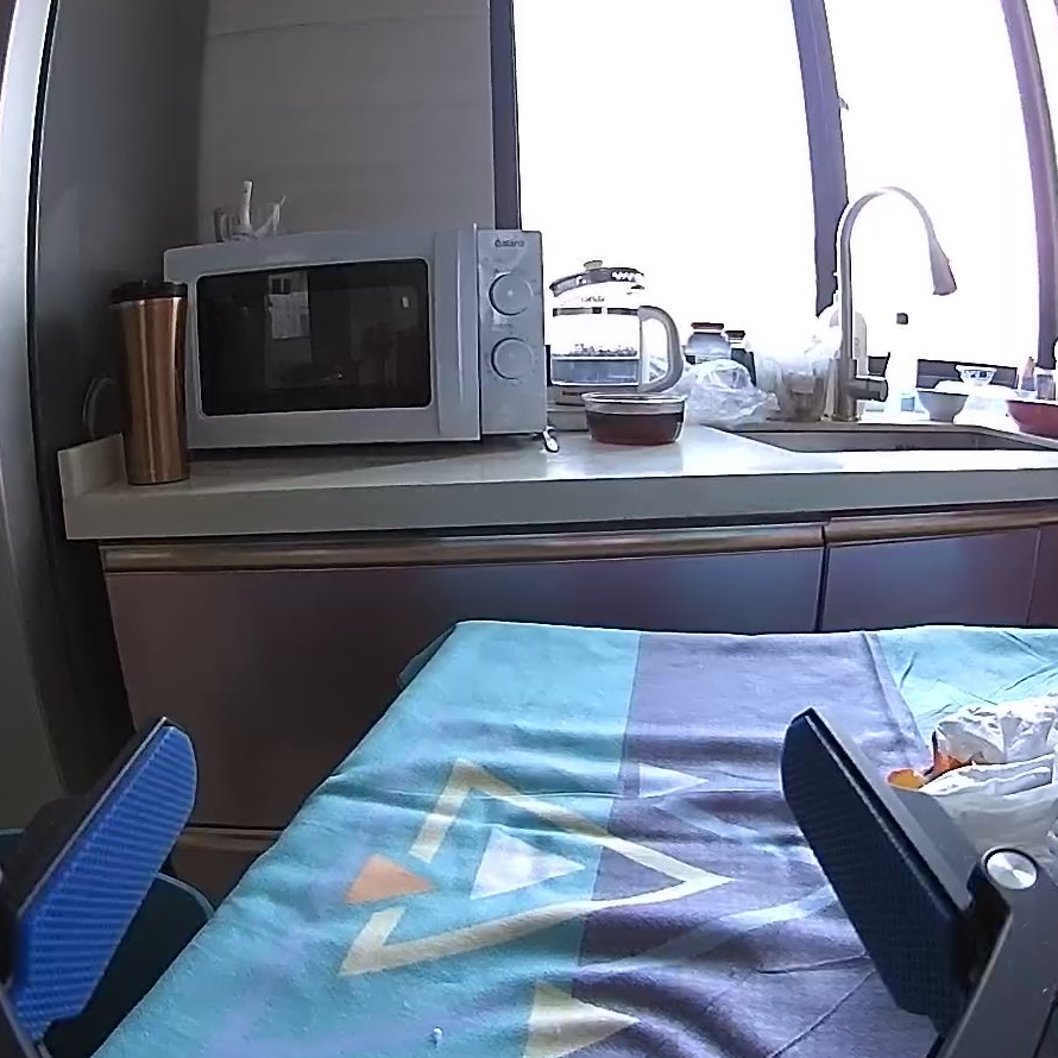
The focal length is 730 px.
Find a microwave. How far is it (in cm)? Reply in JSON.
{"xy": [346, 334], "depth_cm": 79.4}
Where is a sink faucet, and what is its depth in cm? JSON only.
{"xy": [854, 388], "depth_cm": 115.6}
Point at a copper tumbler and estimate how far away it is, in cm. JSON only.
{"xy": [148, 308], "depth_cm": 63.9}
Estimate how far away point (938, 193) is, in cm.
131.9
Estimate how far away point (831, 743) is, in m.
0.10
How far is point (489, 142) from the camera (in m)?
1.11
